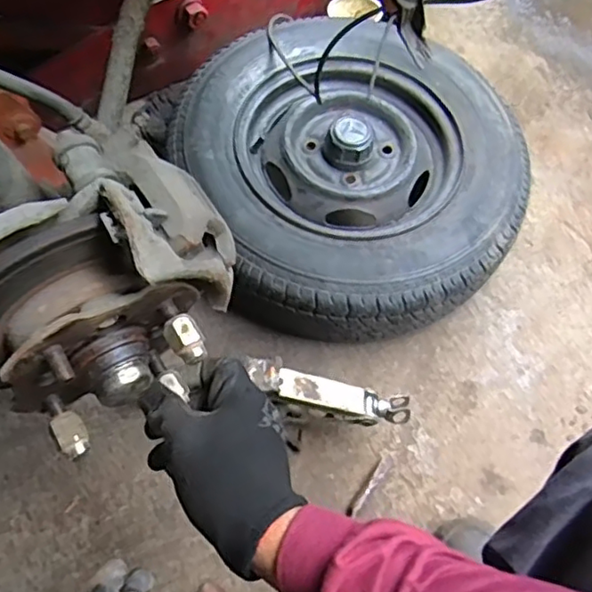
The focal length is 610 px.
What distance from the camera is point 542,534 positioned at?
0.364 metres

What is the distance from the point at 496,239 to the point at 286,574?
57.0cm

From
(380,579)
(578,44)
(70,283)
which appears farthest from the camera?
(578,44)

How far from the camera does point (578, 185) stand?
1058mm

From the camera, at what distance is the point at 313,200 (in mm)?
844

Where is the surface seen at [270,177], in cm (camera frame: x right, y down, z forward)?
(-3.8, -17.3, 88.2)

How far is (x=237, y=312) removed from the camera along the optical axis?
0.904 meters

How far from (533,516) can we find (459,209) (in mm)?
524

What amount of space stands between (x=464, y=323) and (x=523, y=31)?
2.194 feet

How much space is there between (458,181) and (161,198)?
1.888 feet

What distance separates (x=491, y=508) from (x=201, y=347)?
56.4 centimetres

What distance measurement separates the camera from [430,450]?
2.744 ft

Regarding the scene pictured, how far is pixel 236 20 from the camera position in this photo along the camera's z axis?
1025 millimetres

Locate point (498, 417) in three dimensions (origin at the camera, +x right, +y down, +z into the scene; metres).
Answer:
(0.285, 0.172, 0.863)

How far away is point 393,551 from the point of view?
0.361 meters

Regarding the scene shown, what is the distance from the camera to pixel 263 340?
2.933ft

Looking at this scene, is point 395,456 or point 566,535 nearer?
point 566,535

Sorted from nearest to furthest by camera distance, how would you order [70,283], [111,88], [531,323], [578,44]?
[70,283] < [111,88] < [531,323] < [578,44]

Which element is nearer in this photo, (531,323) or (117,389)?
(117,389)

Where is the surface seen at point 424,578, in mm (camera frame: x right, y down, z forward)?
(72, 158, 346)

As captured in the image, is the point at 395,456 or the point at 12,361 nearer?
the point at 12,361

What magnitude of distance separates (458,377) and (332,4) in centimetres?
70.1

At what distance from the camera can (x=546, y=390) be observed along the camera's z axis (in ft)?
2.919
